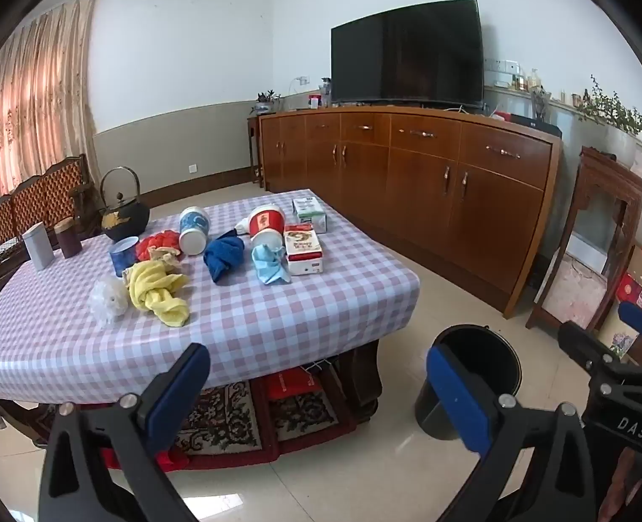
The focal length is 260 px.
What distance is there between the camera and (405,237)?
126.1cm

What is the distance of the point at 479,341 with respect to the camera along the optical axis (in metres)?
0.546

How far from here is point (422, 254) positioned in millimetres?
1208

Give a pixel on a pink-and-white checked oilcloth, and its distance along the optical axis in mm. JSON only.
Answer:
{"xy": [247, 322], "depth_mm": 293}

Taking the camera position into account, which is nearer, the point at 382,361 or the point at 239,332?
the point at 239,332

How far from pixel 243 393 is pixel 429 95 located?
5.008 ft

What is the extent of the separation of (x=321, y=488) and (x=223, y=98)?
3.052 metres

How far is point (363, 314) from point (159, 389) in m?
0.292

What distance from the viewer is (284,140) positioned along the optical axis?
6.171 ft

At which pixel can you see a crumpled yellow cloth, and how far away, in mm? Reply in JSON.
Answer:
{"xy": [158, 290], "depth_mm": 293}

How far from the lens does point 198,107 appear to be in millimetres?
2096

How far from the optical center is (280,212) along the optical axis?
17.54 inches

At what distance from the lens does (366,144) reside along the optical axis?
4.125 ft

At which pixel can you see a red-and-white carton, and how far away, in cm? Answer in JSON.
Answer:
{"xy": [303, 248], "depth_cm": 37.1}

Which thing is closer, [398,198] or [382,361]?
[382,361]

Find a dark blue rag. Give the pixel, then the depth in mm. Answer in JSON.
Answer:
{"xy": [224, 254], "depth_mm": 358}

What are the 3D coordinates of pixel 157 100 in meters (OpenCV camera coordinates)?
(-1.601, -1.624, 1.810)

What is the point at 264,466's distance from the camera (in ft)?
1.519

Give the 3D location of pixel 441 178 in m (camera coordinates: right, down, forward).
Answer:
(0.513, -0.357, 0.978)

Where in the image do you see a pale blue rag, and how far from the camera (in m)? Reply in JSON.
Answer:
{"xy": [270, 265], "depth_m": 0.353}

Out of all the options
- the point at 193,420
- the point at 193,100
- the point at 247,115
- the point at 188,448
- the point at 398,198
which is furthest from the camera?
the point at 247,115

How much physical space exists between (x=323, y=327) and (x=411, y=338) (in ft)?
2.059

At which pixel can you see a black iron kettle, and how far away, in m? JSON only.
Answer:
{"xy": [125, 218], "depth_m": 0.487}
